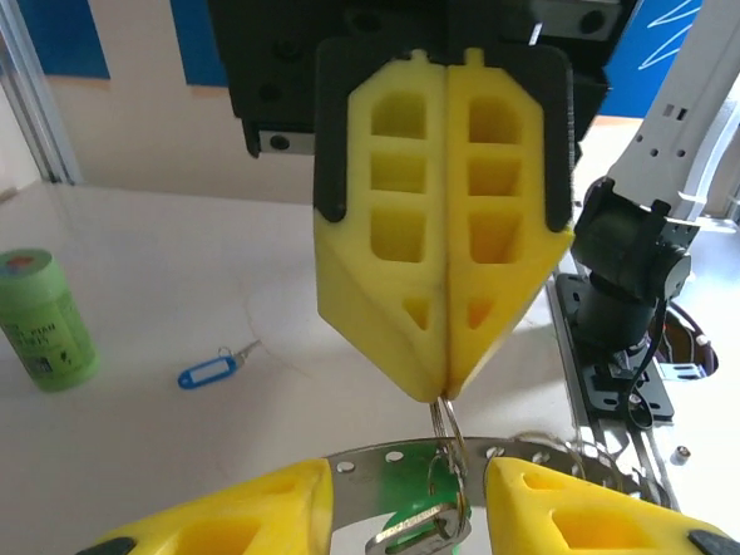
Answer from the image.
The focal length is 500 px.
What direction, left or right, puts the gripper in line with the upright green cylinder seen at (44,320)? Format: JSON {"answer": "left"}
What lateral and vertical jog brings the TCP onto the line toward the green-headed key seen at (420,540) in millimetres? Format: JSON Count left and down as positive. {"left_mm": -2, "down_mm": 21}
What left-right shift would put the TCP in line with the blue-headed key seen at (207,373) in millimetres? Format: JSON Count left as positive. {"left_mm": 168}
